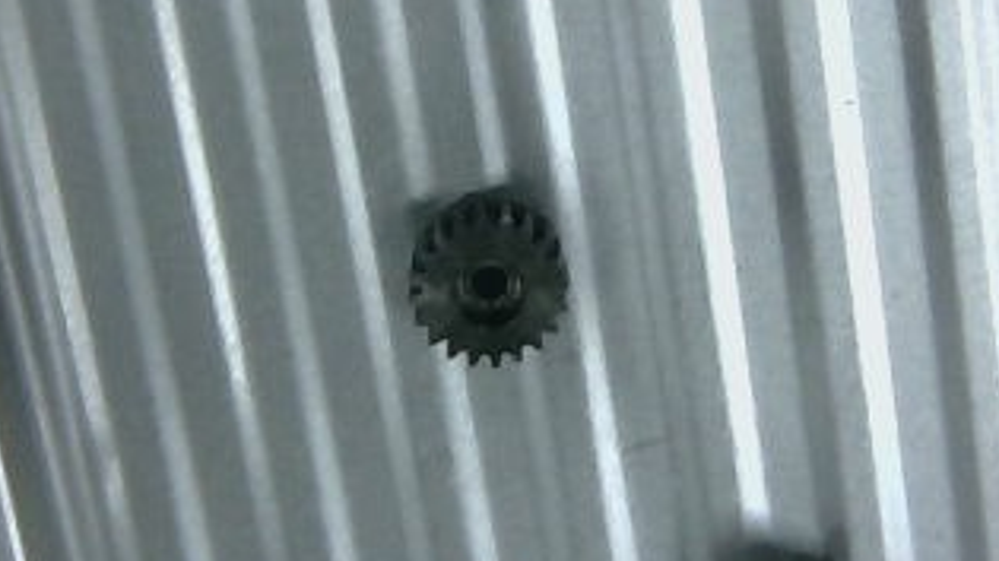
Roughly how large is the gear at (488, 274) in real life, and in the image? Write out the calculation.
Actual span ≈ 2.2 cm
Opposite edges: (488, 191), (488, 359)
Apparent span = 359 - 191 = 168 px
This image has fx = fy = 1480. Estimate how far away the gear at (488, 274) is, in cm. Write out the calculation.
Depth = focal length × actual span / apparent span = 1480 × 2.2 / 168 = 19.4 cm
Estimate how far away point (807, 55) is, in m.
0.203
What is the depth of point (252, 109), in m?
0.200
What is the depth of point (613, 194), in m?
0.205
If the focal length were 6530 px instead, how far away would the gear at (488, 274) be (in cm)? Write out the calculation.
Depth = focal length × actual span / apparent span = 6530 × 2.2 / 168 = 85.5 cm
